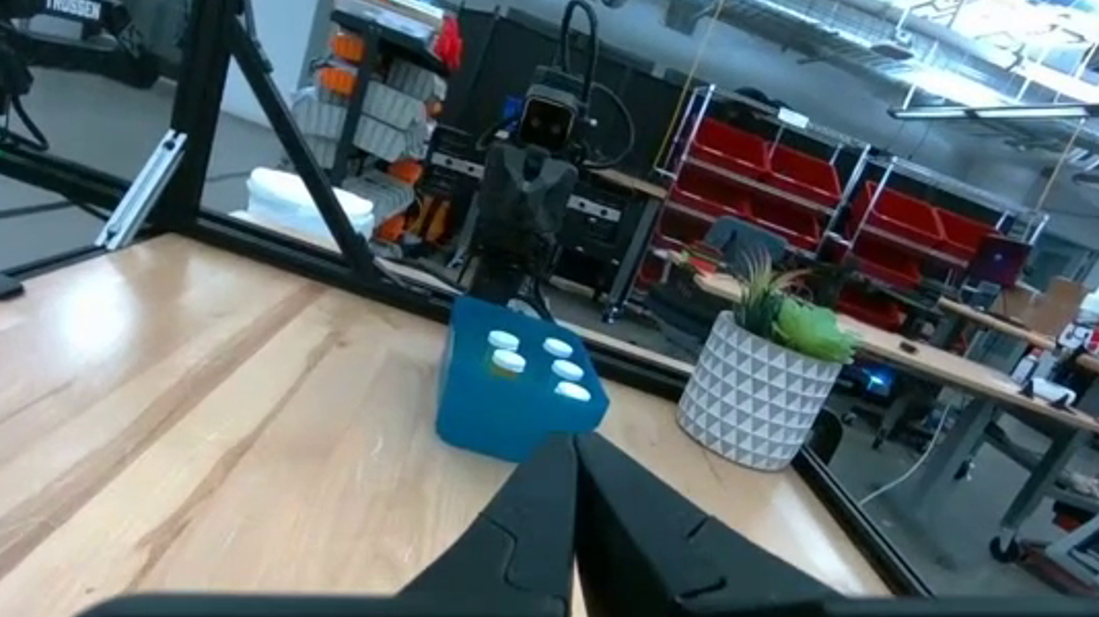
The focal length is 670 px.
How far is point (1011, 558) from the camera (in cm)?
303.7
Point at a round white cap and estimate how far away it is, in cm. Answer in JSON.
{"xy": [566, 369], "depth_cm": 55.2}
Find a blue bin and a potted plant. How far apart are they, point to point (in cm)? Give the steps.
Blue bin: at (503, 410), depth ≈ 48.6 cm
Potted plant: at (776, 352), depth ≈ 62.6 cm
Gap across the image ≈ 26.1 cm
Depth gap = 62.6 − 48.6 = 14.0 cm
Total distance = √(gap across the image² + depth gap²) = √(26.1² + 14.0²) = 29.6 cm
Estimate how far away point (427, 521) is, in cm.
40.1
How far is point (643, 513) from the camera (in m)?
0.075
